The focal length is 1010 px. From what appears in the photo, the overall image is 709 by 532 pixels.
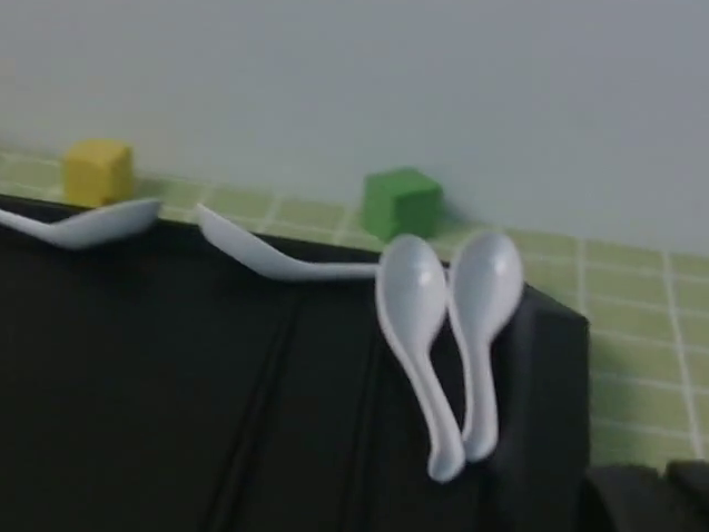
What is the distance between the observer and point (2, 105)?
26.83 inches

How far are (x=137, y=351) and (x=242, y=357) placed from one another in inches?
2.05

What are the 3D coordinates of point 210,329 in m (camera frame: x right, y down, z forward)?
(-0.074, 0.033, 0.516)

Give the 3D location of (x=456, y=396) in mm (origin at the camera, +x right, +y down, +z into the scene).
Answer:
(48, 62, 482)

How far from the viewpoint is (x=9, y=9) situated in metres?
0.649

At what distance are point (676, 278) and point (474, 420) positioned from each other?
0.212 m

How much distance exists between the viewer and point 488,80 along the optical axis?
0.618m

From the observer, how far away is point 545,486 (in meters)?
0.392

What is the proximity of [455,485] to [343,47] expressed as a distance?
0.302 m

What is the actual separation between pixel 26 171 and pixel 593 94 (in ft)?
1.211

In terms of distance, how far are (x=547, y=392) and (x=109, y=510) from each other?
0.193 meters

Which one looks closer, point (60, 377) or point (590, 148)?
point (60, 377)

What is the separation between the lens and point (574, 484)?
1.298 feet

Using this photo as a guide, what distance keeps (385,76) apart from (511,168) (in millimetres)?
97

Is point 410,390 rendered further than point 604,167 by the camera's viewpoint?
No

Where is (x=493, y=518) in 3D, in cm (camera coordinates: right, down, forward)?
(5.4, 9.8, 39.8)

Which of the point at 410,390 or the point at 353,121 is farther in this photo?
the point at 353,121

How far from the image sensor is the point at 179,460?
42.4cm

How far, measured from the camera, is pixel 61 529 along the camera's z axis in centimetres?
38.2

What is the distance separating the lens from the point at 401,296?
52.4cm

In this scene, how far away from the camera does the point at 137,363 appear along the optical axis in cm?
48.4
